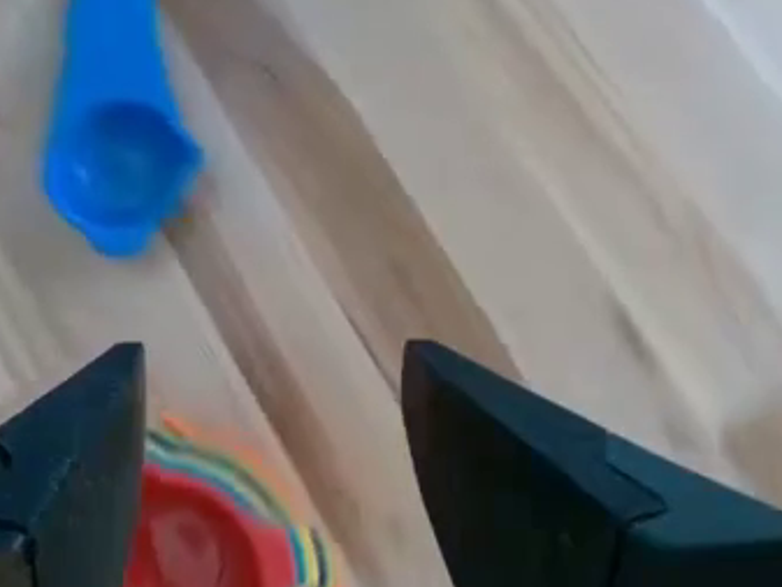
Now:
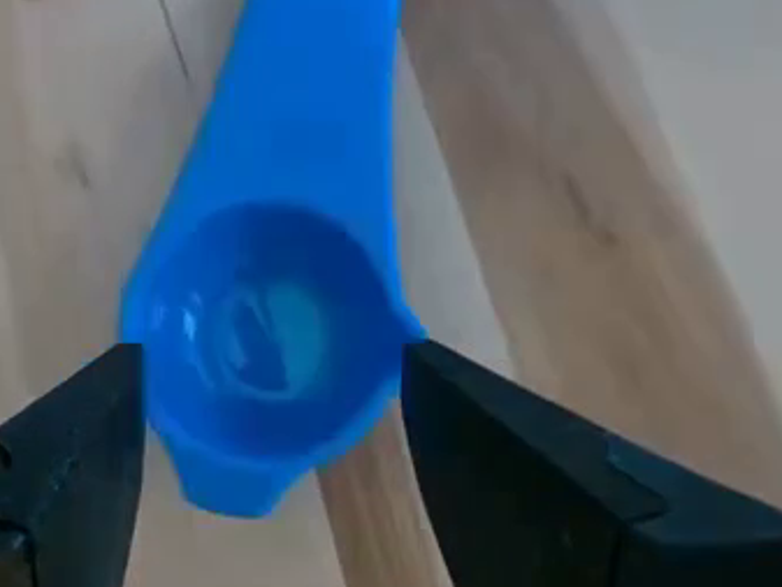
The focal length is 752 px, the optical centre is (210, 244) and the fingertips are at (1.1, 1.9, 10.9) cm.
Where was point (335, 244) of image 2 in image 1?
[146, 110]
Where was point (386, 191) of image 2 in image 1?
[169, 85]
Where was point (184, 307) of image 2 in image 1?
[78, 162]
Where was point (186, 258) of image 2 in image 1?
[72, 136]
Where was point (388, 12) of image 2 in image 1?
out of view
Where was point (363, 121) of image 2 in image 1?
[147, 48]
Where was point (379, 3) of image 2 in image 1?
out of view
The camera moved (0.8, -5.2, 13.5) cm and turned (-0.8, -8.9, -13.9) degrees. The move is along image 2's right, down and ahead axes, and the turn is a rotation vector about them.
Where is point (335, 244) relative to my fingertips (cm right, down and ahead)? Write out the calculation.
Same point in image 1: (146, 110)
Lens distortion: small
With the camera's turn undone = (146, 110) rotated by (0.8, 8.9, 13.9) degrees = (297, 102)
Disparity in y = 102 - 244 = -142 px
Pixels from centre = 102 - 244 = -142 px
Depth = (focal length * move down - pixels from centre * move ahead) / disparity = (752 * (-5.2) - (-142) * 13.5) / (-142) = (-3910.4 - (-1917)) / (-142) = -1993.4 / (-142) = 14.0 cm
Right of the camera = (x - centre x) * depth / focal length = (335 - 210) * 14.0 / 752 = 2.3 cm
Down from the camera = (y - centre y) * depth / focal length = (244 - 244) * 14.0 / 752 = 0.0 cm
Offset = (right, down, depth) - fingertips = (2.3, 0.0, 14.0) - (1.1, 1.9, 10.9) = (1.2, -1.9, 3.1) cm
Between the fingers? no
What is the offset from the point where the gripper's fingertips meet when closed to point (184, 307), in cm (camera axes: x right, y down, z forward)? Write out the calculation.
Same point in image 1: (78, 162)
Lens distortion: small
With the camera's turn undone = (78, 162) rotated by (0.8, 8.9, 13.9) degrees = (219, 138)
Disparity in y = 138 - 307 = -169 px
Pixels from centre = 138 - 244 = -106 px
Depth = (focal length * move down - pixels from centre * move ahead) / disparity = (752 * (-5.2) - (-106) * 13.5) / (-169) = (-3910.4 - (-1431)) / (-169) = -2479.4 / (-169) = 14.7 cm
Right of the camera = (x - centre x) * depth / focal length = (184 - 210) * 14.7 / 752 = -0.5 cm
Down from the camera = (y - centre y) * depth / focal length = (307 - 244) * 14.7 / 752 = 1.2 cm
Offset = (right, down, depth) - fingertips = (-0.5, 1.2, 14.7) - (1.1, 1.9, 10.9) = (-1.6, -0.7, 3.8) cm
Between the fingers? no
